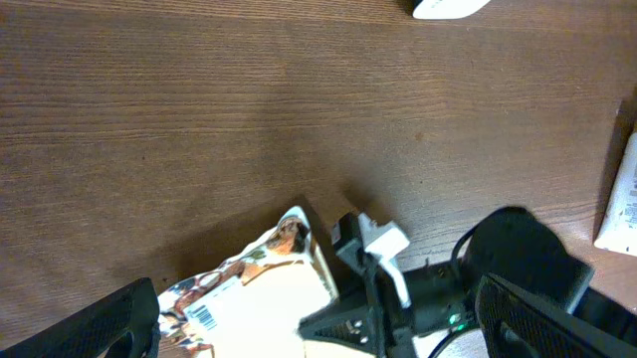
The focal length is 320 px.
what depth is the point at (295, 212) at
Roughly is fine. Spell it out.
Thirty-two centimetres.

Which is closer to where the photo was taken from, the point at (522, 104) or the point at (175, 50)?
The point at (175, 50).

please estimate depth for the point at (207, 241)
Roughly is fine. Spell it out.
Twenty-nine centimetres.

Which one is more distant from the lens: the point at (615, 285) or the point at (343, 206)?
The point at (615, 285).

